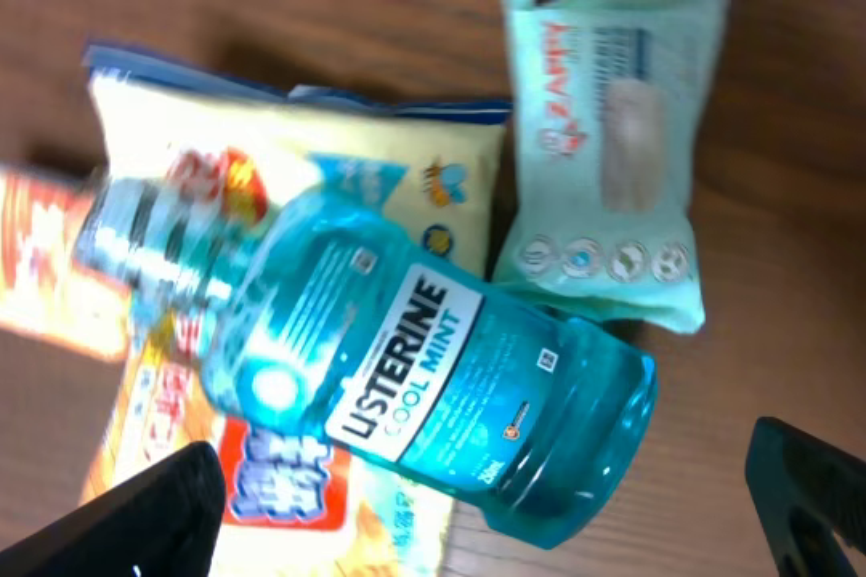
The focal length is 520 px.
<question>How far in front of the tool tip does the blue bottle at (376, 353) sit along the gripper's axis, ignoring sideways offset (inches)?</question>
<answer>1.8 inches</answer>
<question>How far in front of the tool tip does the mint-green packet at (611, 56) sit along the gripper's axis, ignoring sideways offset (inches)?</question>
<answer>4.3 inches</answer>
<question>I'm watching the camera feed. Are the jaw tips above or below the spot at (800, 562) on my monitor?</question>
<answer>above</answer>
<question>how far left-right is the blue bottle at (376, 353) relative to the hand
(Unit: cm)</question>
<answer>left 2.5 centimeters</answer>
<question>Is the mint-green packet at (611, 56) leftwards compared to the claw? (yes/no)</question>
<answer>no</answer>
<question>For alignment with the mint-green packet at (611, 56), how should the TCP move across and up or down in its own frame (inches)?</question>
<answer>right 1.7 inches, up 2.7 inches</answer>
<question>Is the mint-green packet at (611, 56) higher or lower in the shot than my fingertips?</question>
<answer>higher</answer>
